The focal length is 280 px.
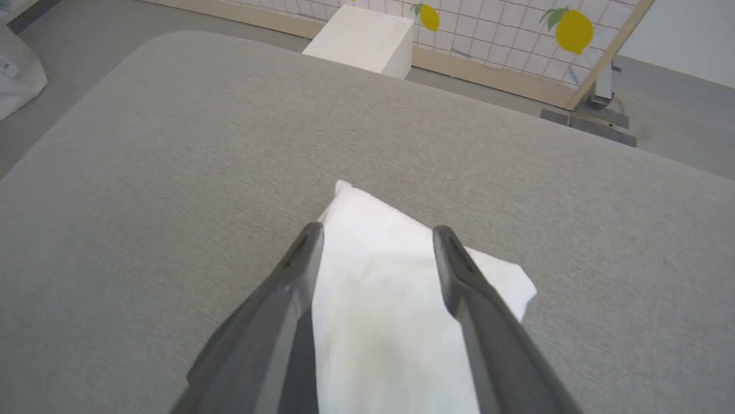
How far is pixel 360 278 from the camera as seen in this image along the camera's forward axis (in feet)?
0.65

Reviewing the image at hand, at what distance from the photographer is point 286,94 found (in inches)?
13.50

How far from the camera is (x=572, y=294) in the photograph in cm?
21.9

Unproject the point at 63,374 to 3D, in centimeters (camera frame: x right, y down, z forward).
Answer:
(-26.1, 14.5, 22.4)

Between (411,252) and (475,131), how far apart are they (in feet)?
0.56

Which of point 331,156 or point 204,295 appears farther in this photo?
point 331,156

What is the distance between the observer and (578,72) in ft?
2.21

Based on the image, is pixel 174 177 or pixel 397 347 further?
pixel 174 177

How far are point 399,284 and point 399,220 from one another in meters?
0.05

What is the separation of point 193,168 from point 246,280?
143 millimetres

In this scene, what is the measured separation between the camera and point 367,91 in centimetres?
34.2

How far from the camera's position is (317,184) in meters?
0.28

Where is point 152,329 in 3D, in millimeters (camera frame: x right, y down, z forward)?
(-179, 103, 228)

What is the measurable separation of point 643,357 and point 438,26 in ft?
2.62

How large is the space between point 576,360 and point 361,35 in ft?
2.62

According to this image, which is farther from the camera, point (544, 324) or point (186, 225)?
point (186, 225)

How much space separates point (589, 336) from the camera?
0.20 m

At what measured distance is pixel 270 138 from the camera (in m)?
0.31

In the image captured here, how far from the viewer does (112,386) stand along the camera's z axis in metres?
0.21

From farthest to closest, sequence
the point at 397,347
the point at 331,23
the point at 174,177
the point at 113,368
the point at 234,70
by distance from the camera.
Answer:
the point at 331,23 > the point at 234,70 > the point at 174,177 > the point at 113,368 > the point at 397,347

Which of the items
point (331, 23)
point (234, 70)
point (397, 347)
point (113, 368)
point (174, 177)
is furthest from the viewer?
point (331, 23)

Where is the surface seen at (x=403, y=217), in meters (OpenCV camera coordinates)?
(0.028, 0.009, 0.215)

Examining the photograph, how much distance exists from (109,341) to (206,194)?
0.484ft
